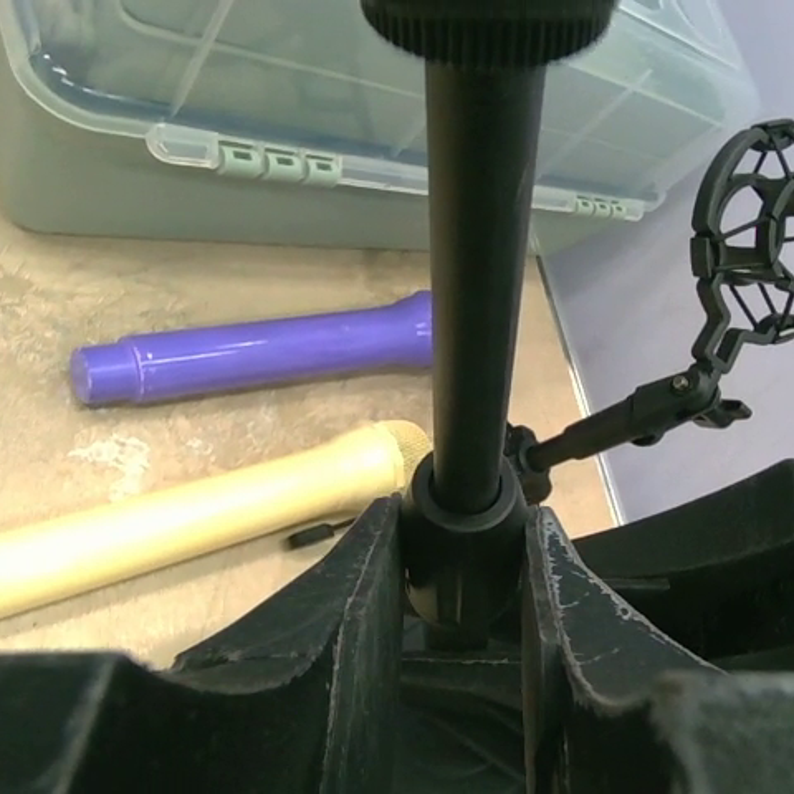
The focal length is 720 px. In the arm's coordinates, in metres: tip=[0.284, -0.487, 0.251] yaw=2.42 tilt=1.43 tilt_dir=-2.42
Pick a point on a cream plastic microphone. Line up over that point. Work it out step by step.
Cream plastic microphone: at (30, 566)
Going straight down, the gripper lands at: (114, 672)
Offset right in the picture ~ -0.047 m
Offset up in the picture ~ 0.028 m
Picture right, in the arm's axes = (cos(yaw), sin(yaw)) = (cos(2.42), sin(2.42)) = (-0.751, 0.661)
Picture up, in the arm's axes = (-sin(yaw), cos(yaw)) = (-0.661, -0.751)
Move = offset right * picture right + offset up * picture up = -0.047 * (-0.751, 0.661) + 0.028 * (-0.661, -0.751) = (0.017, -0.052) m
New position = tip + move = (0.284, -0.487) + (0.017, -0.052) = (0.301, -0.539) m
Length of the move = sqrt(0.017**2 + (-0.052)**2) = 0.055 m
Lined up to begin with (within 0.02 m)? 0.055 >= 0.02, so no
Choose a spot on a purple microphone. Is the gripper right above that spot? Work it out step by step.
Purple microphone: at (191, 363)
Going straight down, the gripper lands at: (114, 672)
Offset right in the picture ~ -0.013 m, after correcting for the viewing angle (in raw pixels, the point is right of the landing spot)
Offset up in the picture ~ 0.133 m
Picture right, in the arm's axes = (cos(yaw), sin(yaw)) = (cos(2.42), sin(2.42)) = (-0.751, 0.661)
Picture up, in the arm's axes = (-sin(yaw), cos(yaw)) = (-0.661, -0.751)
Move = offset right * picture right + offset up * picture up = -0.013 * (-0.751, 0.661) + 0.133 * (-0.661, -0.751) = (-0.078, -0.108) m
New position = tip + move = (0.284, -0.487) + (-0.078, -0.108) = (0.206, -0.595) m
Length of the move = sqrt((-0.078)**2 + (-0.108)**2) = 0.133 m
Lined up (within 0.02 m)? 0.133 >= 0.02, so no
